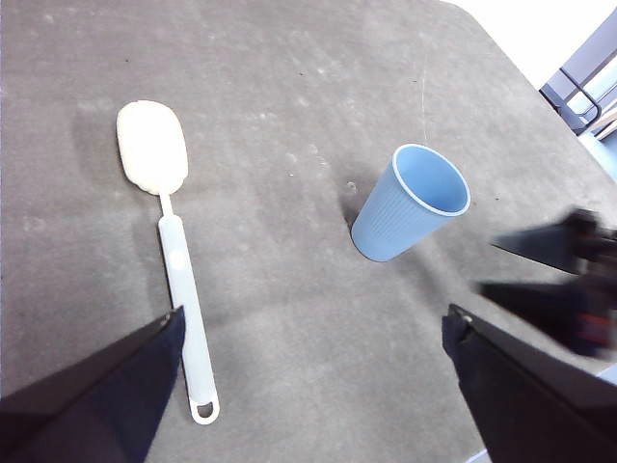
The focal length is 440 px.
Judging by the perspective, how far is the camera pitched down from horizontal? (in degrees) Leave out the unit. 47
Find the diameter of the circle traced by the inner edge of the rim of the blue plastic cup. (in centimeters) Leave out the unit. 7
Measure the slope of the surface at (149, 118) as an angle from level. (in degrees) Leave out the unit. 10
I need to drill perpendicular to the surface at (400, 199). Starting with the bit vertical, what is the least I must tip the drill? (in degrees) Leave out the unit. 82
